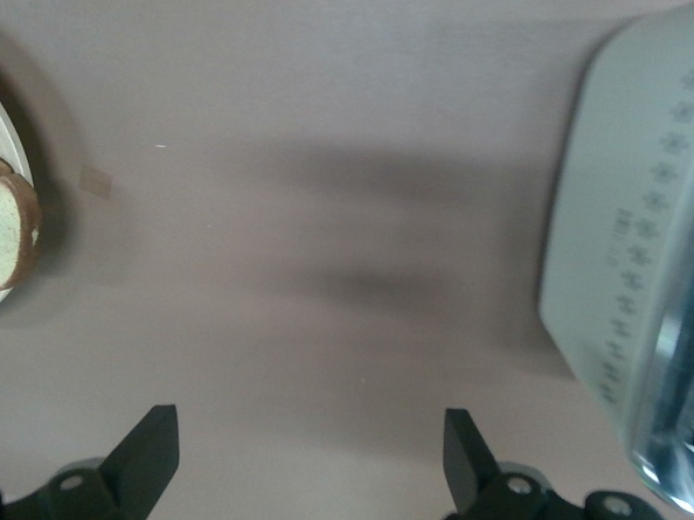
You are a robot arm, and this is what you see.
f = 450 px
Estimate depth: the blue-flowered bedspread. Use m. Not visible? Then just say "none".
none
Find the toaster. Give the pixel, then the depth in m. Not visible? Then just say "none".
(629,265), 0.228 m
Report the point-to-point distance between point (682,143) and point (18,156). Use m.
0.452 m
